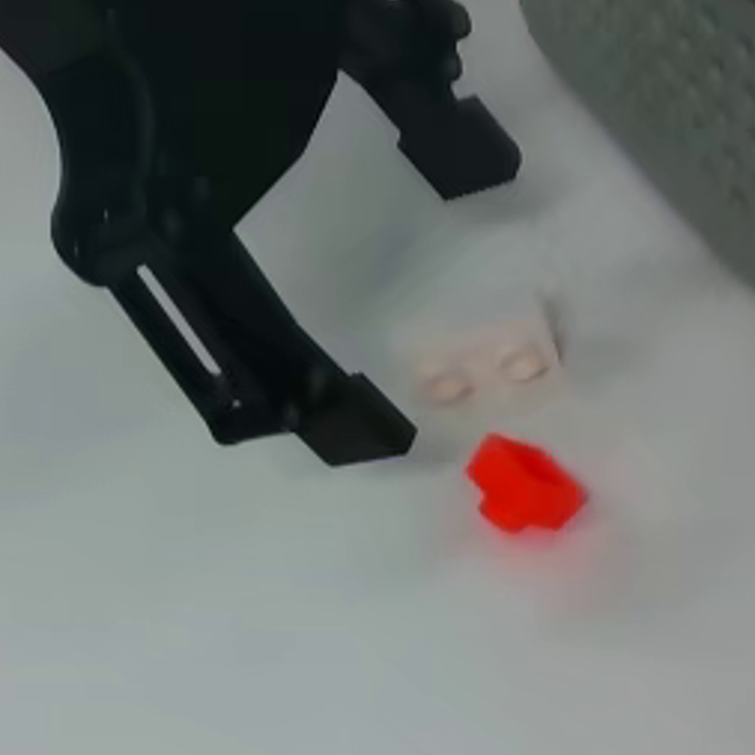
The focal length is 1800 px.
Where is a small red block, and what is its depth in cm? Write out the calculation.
Location: (520, 478)
Endpoints: (479, 453), (561, 527)
Apparent size = sqrt((561 - 479)**2 + (527 - 453)**2) = 110 px
Physical size ~ 2.1 cm
Distance from the camera = focal length * physical size / apparent size = 1800 * 2.1 / 110 = 34.4 cm
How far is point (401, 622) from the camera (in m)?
0.349
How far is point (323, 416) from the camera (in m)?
0.343
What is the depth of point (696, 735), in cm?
31.1
